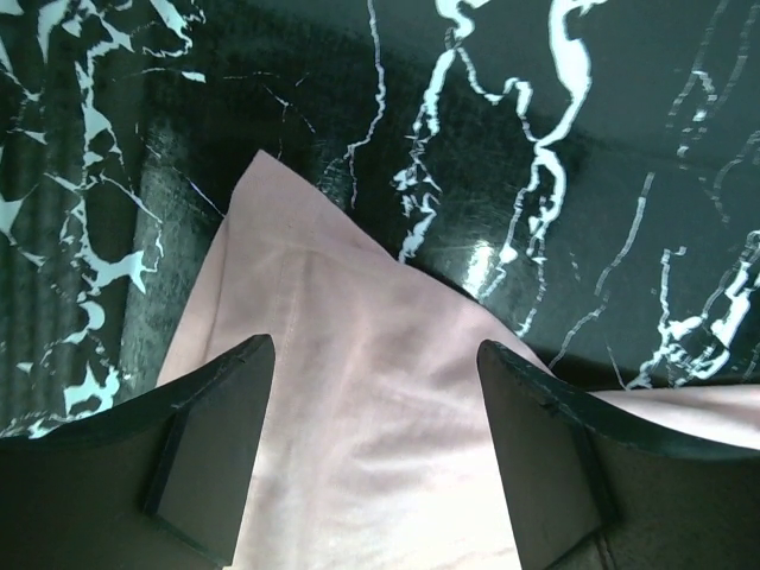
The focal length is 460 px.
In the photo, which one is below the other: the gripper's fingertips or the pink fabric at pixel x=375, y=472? The pink fabric at pixel x=375, y=472
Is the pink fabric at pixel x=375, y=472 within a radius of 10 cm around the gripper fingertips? Yes
